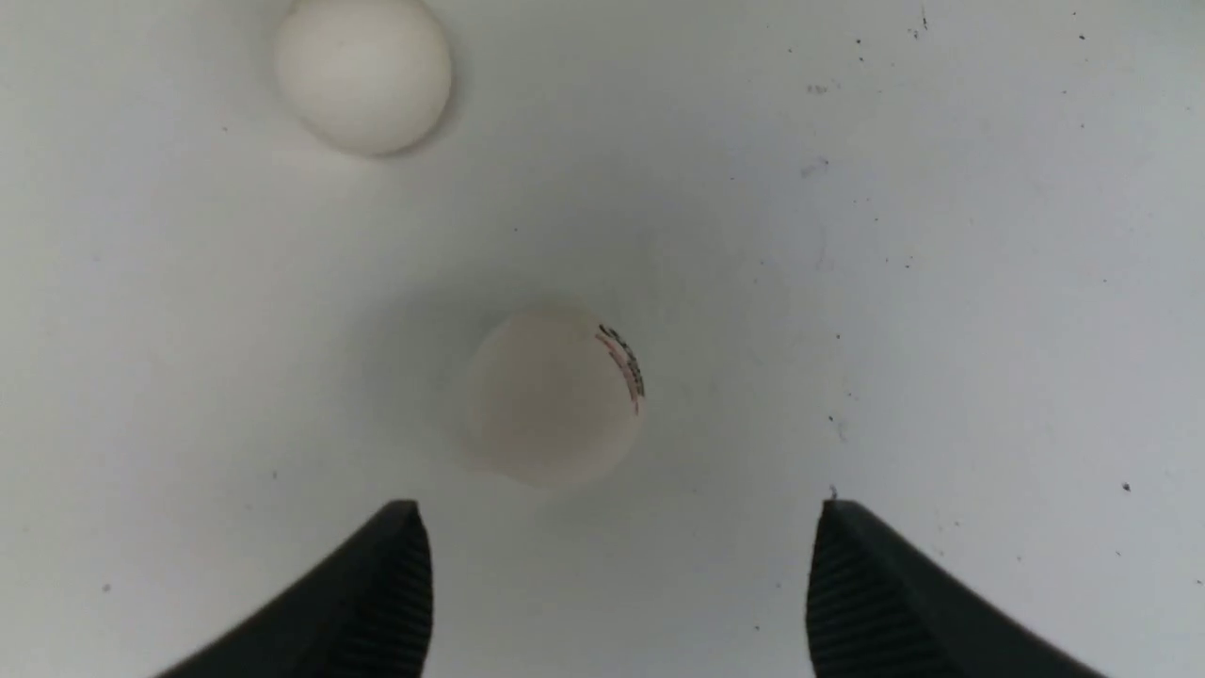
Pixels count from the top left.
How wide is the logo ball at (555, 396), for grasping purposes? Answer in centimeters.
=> For the logo ball at (555, 396), the width is 5 cm.
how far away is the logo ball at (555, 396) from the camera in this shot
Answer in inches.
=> The camera sees the logo ball at (555, 396) at a depth of 8 in.
